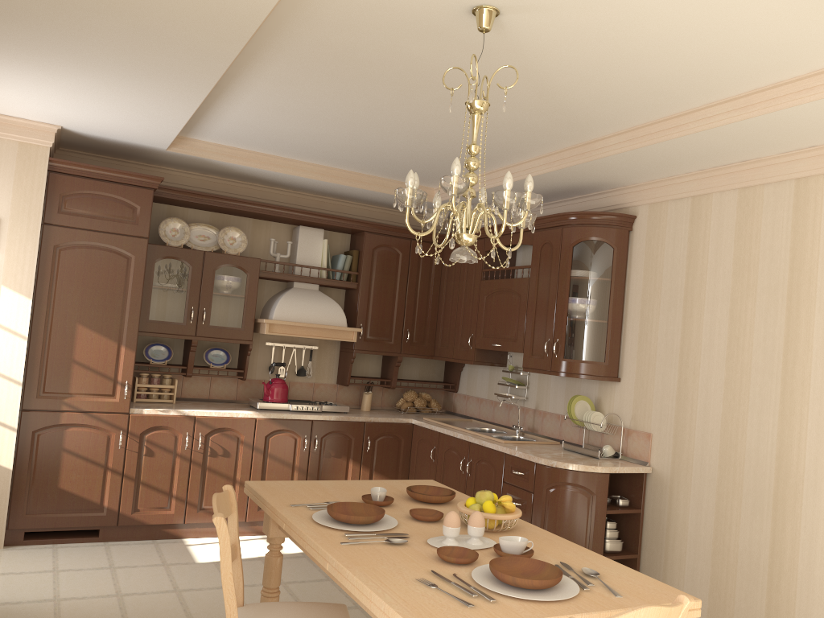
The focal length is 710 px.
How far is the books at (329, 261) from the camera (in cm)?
559.6
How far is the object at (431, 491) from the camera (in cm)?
292.7
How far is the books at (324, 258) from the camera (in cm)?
557.3
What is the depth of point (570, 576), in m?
2.075
